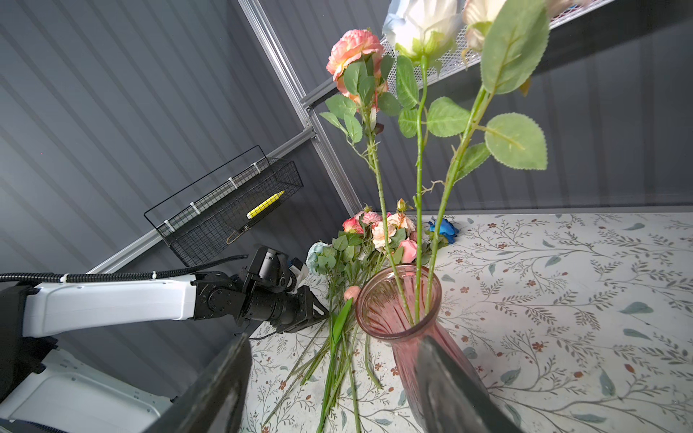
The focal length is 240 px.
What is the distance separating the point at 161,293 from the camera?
35.9cm

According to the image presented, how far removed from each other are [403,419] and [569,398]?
0.690 ft

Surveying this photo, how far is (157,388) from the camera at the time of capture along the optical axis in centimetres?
64.1

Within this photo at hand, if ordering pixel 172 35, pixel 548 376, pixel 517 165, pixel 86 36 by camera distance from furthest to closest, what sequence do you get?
pixel 172 35
pixel 86 36
pixel 548 376
pixel 517 165

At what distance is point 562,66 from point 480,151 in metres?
0.404

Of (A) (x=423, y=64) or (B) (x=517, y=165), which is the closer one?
(B) (x=517, y=165)

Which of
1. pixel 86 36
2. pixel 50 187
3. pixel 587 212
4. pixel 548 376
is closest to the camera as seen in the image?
pixel 548 376

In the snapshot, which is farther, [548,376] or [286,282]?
[286,282]

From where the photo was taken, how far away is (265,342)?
66.9 centimetres

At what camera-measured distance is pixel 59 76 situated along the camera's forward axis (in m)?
0.540

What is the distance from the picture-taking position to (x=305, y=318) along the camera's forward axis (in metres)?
0.474

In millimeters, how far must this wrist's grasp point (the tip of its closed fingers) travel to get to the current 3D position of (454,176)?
180

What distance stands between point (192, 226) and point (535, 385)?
0.770 meters

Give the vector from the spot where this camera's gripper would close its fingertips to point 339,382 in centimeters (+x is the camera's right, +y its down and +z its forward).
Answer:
(1.2, 25.1, 36.1)

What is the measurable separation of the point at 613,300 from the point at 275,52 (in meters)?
0.990

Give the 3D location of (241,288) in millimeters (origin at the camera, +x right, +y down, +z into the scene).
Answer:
(-159, 126, 421)

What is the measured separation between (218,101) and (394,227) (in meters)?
0.628

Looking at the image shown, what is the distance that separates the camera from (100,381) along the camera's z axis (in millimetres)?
343

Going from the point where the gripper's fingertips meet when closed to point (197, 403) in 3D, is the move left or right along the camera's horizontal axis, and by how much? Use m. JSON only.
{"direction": "left", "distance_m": 0.033}

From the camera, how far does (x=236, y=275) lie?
0.461m

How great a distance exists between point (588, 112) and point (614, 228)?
19.8 centimetres

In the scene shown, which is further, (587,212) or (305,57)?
(305,57)

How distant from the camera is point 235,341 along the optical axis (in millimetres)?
86

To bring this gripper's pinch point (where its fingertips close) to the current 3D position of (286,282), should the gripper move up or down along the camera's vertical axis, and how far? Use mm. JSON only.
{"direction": "down", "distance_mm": 79}

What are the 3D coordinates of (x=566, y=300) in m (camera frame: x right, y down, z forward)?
(0.365, 0.131, 0.380)

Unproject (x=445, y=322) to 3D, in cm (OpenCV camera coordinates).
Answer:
(20.8, 19.4, 45.1)

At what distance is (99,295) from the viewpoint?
0.324 m
